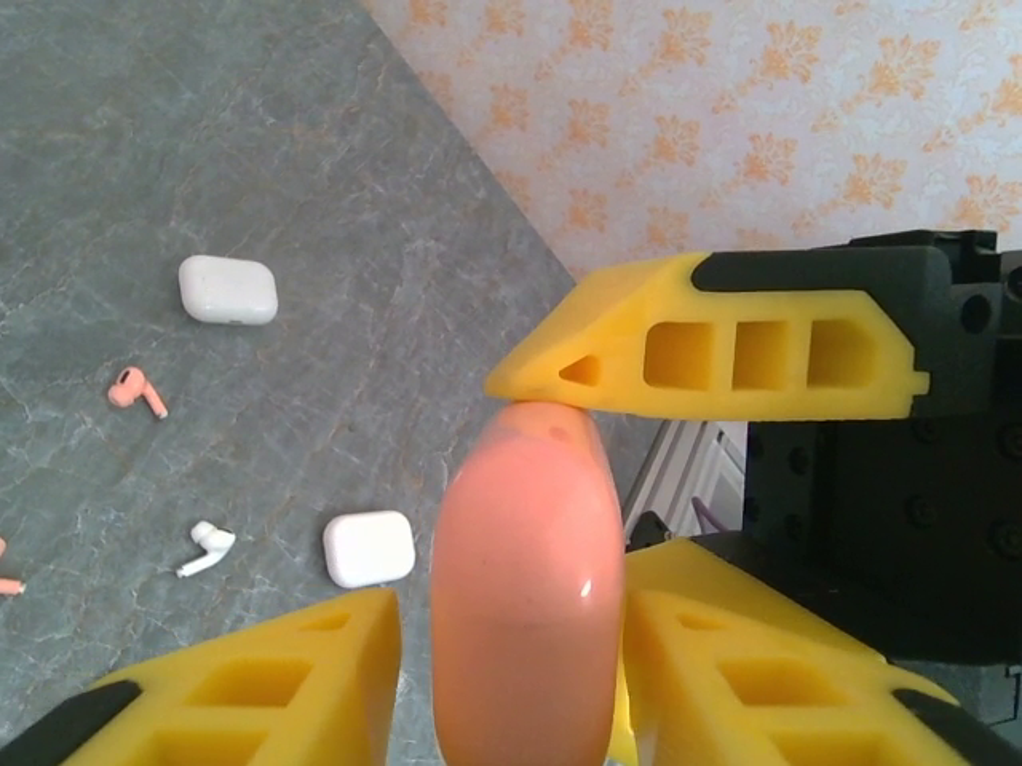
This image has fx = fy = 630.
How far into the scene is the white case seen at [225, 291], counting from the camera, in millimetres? Estimated at 392 mm.
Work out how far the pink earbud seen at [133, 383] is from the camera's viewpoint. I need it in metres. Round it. It's 0.34 m away.
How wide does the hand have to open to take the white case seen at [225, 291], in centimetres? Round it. About 6 cm across.
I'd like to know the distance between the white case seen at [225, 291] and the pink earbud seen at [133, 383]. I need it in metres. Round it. roughly 0.08 m
